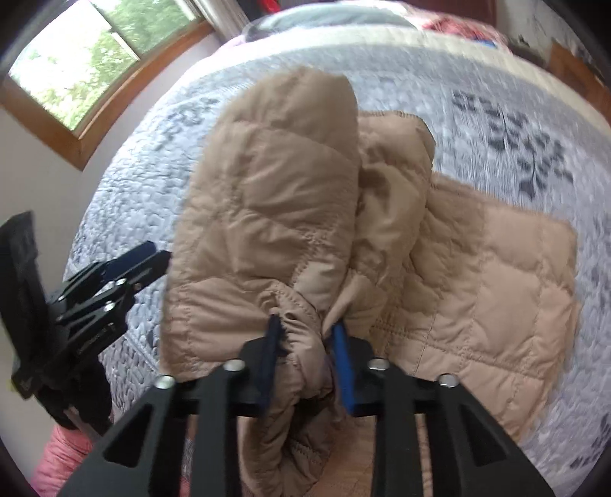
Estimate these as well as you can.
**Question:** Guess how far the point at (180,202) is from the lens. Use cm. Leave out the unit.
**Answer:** 28.6

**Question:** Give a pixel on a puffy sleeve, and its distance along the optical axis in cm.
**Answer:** (267,191), 11.7 cm

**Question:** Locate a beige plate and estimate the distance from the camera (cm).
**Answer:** not found

